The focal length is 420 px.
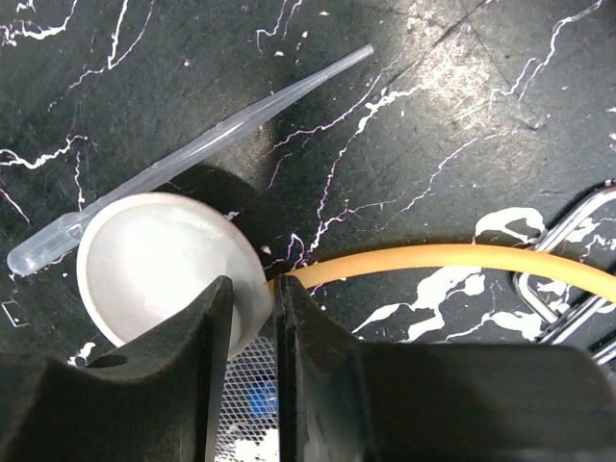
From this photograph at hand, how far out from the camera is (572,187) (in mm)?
134

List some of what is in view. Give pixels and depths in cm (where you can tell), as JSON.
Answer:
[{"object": "small white bowl", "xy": [155, 260], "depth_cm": 15.1}, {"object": "yellow rubber tube", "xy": [482, 258], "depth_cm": 13.8}, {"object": "clear plastic pipette", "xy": [193, 144]}]

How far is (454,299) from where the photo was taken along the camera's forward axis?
0.15 m

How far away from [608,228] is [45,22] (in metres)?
0.19

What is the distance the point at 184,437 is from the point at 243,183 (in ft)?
0.27

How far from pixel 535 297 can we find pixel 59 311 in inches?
7.39

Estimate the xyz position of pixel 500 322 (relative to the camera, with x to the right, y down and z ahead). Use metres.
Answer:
(0.068, 0.033, 0.154)

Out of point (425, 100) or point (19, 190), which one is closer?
point (425, 100)

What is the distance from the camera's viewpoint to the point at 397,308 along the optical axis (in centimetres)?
15.6

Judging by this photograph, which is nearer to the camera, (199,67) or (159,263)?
(199,67)

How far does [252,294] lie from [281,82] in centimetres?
7.0

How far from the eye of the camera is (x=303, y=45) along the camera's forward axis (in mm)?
124

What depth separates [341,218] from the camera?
14.4cm

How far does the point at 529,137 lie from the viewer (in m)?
0.13

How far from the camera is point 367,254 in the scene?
0.15 m

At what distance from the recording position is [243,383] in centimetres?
17.1

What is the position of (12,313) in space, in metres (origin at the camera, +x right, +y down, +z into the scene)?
(-0.132, 0.037, 0.175)

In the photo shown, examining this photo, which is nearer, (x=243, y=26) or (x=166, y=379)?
(x=166, y=379)
